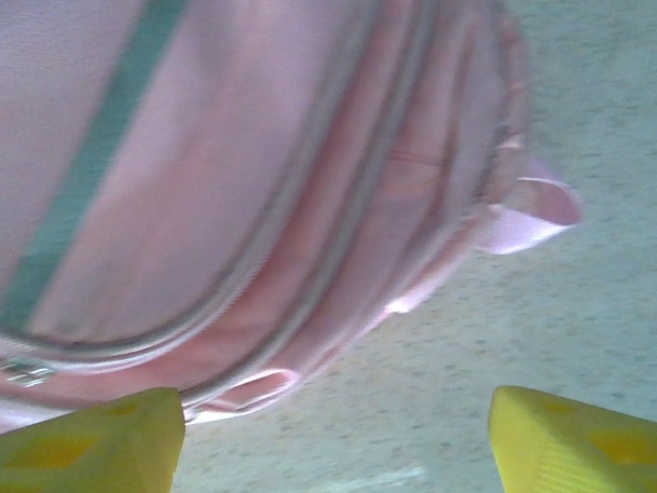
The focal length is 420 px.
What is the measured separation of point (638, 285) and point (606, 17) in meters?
0.148

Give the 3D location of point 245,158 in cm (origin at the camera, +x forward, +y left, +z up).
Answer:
(14.3, 2.8, 3.0)

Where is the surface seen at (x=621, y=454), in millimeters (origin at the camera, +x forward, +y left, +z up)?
(70, -50, -35)

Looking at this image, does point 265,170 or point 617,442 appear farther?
point 265,170

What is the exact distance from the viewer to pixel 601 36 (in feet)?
0.757

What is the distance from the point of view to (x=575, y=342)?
0.222 m

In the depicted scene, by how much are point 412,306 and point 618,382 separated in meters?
0.120

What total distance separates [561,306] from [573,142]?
0.292 ft

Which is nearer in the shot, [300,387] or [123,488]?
[123,488]

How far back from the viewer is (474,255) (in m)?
0.223

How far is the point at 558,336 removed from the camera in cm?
22.2

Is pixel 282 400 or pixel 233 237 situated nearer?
pixel 233 237

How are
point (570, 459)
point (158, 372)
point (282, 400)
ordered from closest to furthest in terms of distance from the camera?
1. point (570, 459)
2. point (158, 372)
3. point (282, 400)

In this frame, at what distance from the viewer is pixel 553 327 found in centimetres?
22.3

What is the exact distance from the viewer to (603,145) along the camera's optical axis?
228 millimetres

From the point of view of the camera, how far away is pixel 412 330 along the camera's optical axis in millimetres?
221

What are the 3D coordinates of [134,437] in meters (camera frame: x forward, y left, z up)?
(0.073, 0.034, -0.033)

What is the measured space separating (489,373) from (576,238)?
0.283 feet

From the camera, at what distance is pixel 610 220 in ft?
0.742

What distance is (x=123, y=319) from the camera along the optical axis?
0.425ft

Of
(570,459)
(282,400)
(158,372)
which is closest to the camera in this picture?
(570,459)

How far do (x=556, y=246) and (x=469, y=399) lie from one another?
0.308 ft

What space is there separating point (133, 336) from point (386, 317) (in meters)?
0.127
